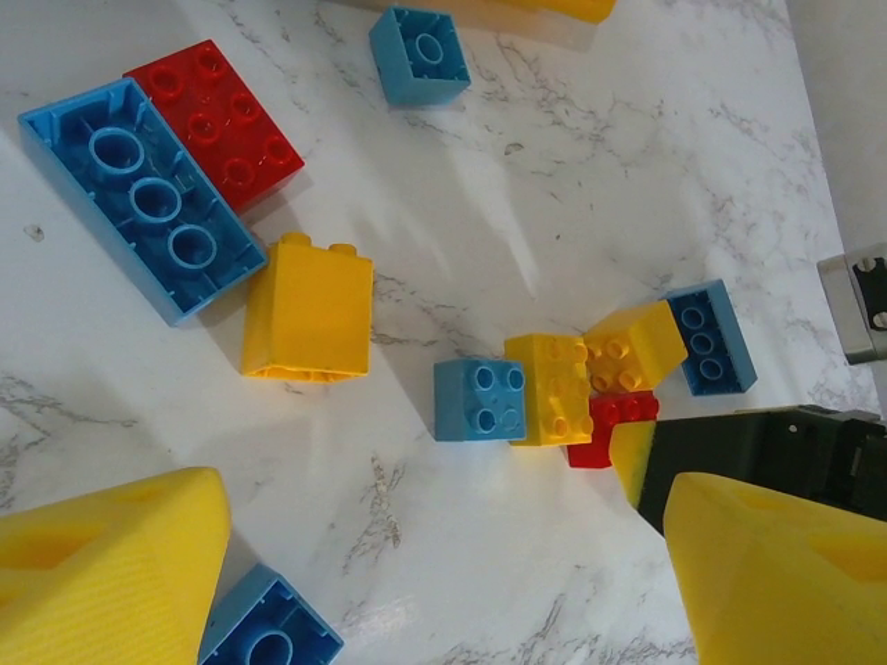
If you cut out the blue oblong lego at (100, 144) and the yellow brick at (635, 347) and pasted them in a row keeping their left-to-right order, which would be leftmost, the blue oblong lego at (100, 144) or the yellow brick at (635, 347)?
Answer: the blue oblong lego
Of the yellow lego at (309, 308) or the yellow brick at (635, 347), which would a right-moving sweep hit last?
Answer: the yellow brick
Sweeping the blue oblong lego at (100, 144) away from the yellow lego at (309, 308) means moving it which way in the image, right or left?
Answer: left
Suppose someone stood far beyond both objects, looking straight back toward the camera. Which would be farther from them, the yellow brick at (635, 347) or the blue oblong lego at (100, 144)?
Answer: the blue oblong lego
